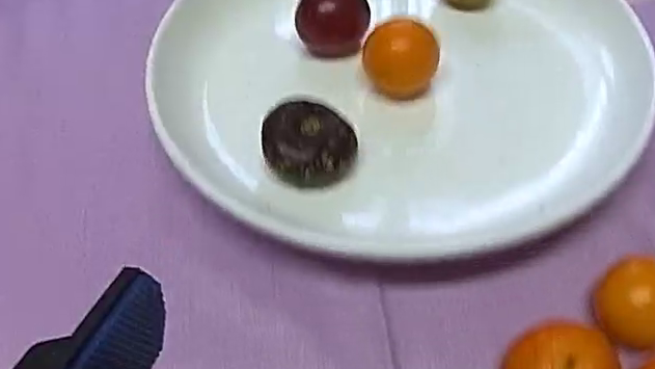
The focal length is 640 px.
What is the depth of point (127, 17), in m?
0.37
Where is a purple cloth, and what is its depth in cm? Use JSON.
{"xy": [8, 143], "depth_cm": 29.3}
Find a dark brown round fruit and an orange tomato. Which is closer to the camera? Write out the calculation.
Dark brown round fruit: pixel (309, 143), depth ≈ 27.3 cm
Orange tomato: pixel (400, 59), depth ≈ 30.6 cm
Depths: 27.3 < 30.6
Answer: dark brown round fruit
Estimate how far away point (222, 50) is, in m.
0.34
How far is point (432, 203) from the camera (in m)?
0.28
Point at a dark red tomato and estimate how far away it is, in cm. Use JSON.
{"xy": [334, 15], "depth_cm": 32.4}
